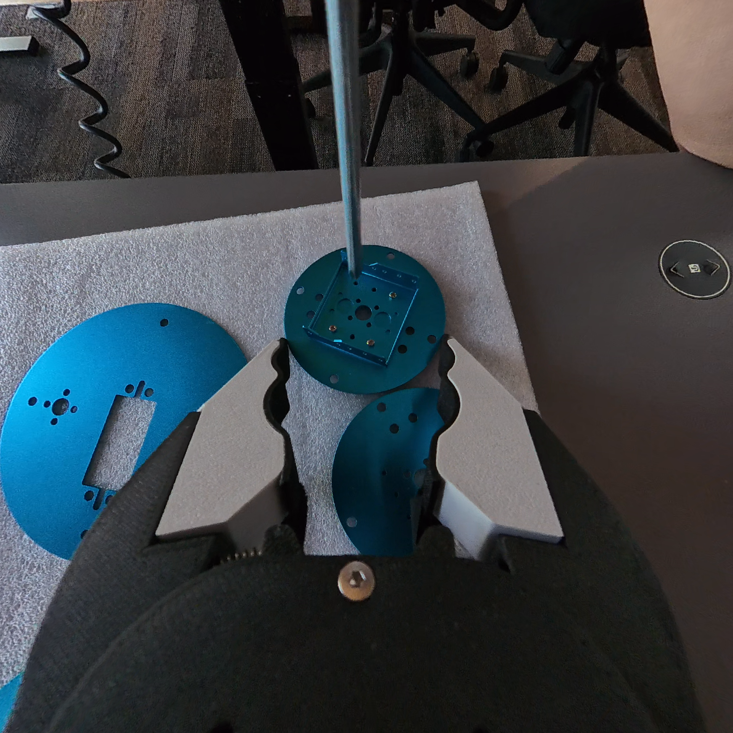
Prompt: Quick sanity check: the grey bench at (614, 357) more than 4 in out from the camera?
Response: Yes.

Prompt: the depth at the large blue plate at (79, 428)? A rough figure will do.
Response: Around 15 cm.

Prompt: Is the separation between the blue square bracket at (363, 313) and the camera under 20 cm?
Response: Yes.

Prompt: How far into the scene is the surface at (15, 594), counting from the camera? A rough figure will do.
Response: Approximately 13 cm.

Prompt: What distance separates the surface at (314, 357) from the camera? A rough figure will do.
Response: About 14 cm.

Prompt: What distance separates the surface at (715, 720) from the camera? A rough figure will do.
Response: Somewhere near 11 cm.

